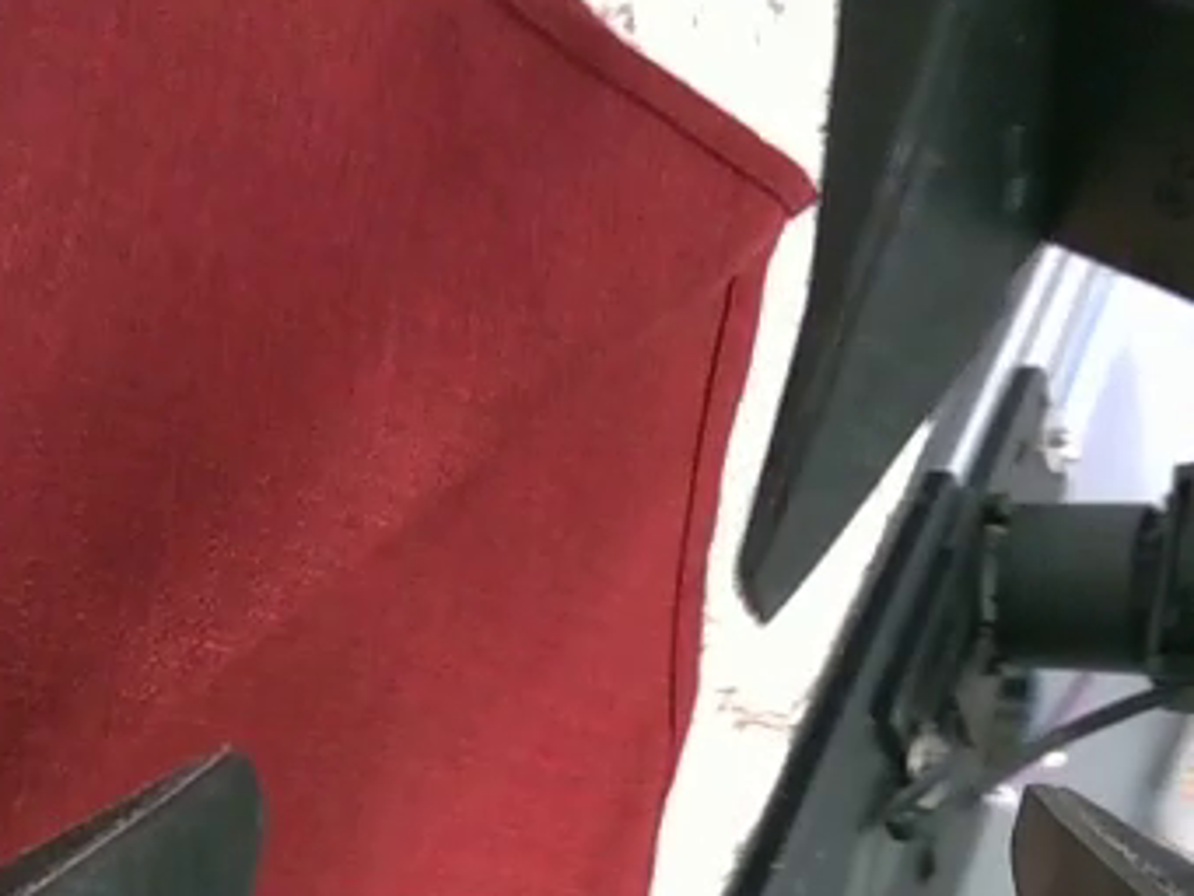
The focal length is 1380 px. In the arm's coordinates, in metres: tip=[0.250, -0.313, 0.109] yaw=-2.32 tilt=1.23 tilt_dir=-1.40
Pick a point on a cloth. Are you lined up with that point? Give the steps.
Cloth: pixel (159, 313)
Spot straight below the gripper: (101, 768)
Offset right in the image ≈ 0.009 m
Offset up in the image ≈ 0.065 m
Image right, in the arm's axes = (cos(yaw), sin(yaw)) = (cos(-2.32), sin(-2.32)) = (-0.681, -0.732)
Image up, in the arm's axes = (-sin(yaw), cos(yaw)) = (0.732, -0.681)
Move = offset right × image right + offset up × image up = 0.009 × (-0.681, -0.732) + 0.065 × (0.732, -0.681) = (0.041, -0.051) m
New position = tip + move = (0.250, -0.313) + (0.041, -0.051) = (0.291, -0.364) m
Distance to move = √(0.041² + (-0.051)²) = 0.065 m
Lined up (within 0.02 m)? 0.065 ≥ 0.02, so no
